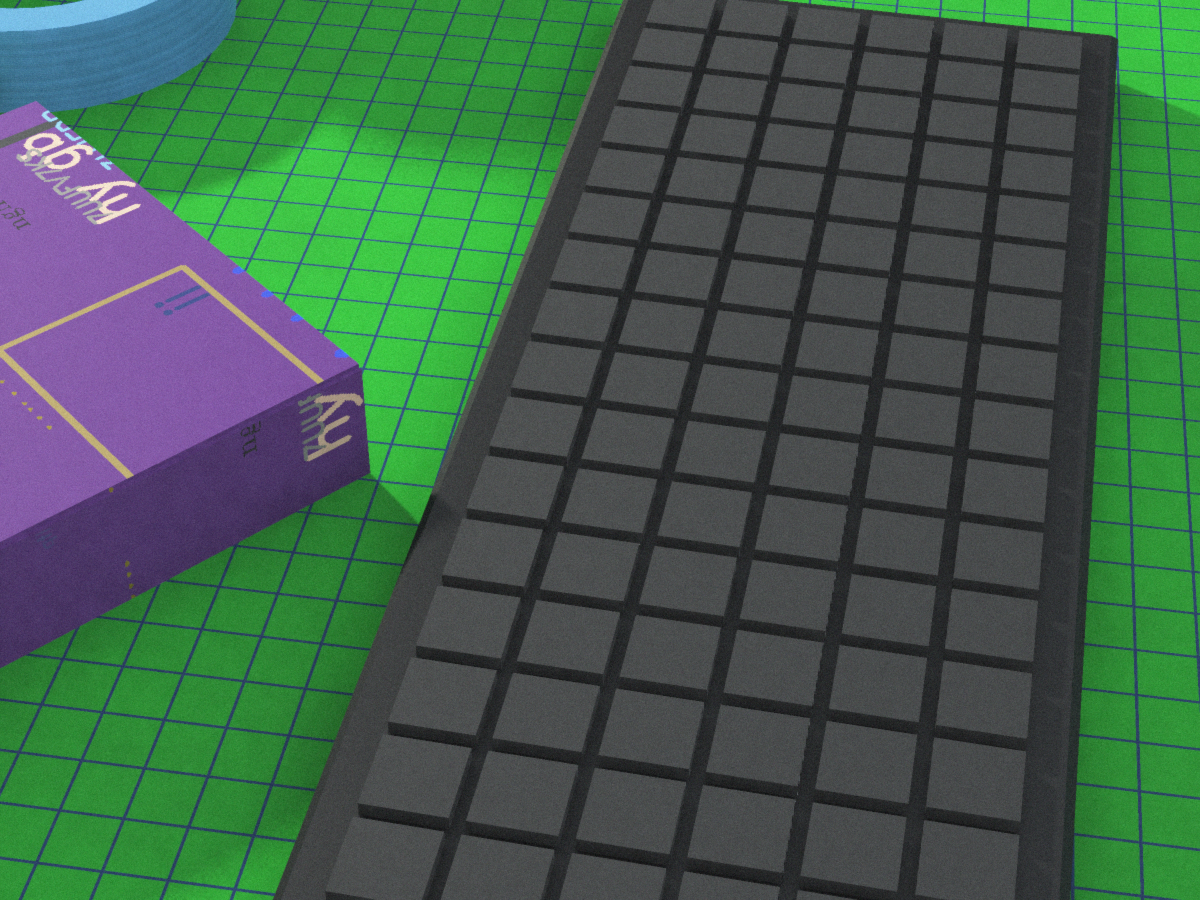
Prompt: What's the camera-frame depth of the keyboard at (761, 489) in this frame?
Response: 44.6 centimeters

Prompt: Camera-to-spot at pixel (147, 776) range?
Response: 40.7 centimeters

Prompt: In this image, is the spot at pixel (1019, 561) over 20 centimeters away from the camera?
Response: yes

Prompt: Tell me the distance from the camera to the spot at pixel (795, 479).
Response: 44.4 centimeters

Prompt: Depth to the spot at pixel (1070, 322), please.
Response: 48.8 centimeters

